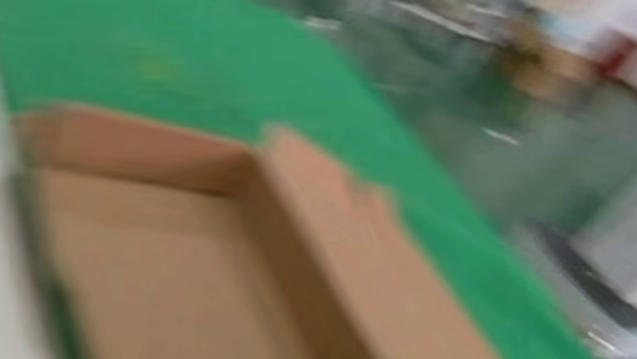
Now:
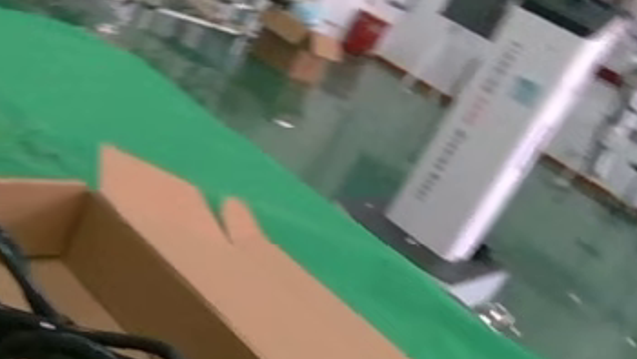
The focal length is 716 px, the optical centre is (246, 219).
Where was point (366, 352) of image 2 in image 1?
[450, 326]
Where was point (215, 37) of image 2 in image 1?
[443, 35]
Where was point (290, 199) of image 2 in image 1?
[435, 197]
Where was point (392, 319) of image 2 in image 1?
[487, 311]
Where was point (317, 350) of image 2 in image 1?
[401, 308]
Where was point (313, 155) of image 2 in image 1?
[519, 171]
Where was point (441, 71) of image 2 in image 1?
out of view
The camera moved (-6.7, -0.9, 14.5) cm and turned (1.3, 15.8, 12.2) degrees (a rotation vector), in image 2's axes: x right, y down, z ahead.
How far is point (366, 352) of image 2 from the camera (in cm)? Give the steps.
In image 1: (450, 326)
Lens distortion: small
With the camera's turn undone = (450, 326) rotated by (-1.3, -15.8, -12.2) degrees = (268, 314)
Disparity in x = 268 - 366 = -98 px
Pixels from centre = 268 - 246 = 22 px
Depth = (focal length * move right - pixels from centre * move ahead) / disparity = (716 * (-6.7) - 22 * 14.5) / (-98) = (-4797.2 - 319) / (-98) = -5116.2 / (-98) = 52.2 cm
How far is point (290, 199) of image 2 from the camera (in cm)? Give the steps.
In image 1: (435, 197)
Lens distortion: small
With the camera's turn undone = (435, 197) rotated by (-1.3, -15.8, -12.2) degrees = (228, 196)
Disparity in x = 228 - 290 = -62 px
Pixels from centre = 228 - 246 = -18 px
Depth = (focal length * move right - pixels from centre * move ahead) / disparity = (716 * (-6.7) - (-18) * 14.5) / (-62) = (-4797.2 - (-261)) / (-62) = -4536.2 / (-62) = 73.2 cm
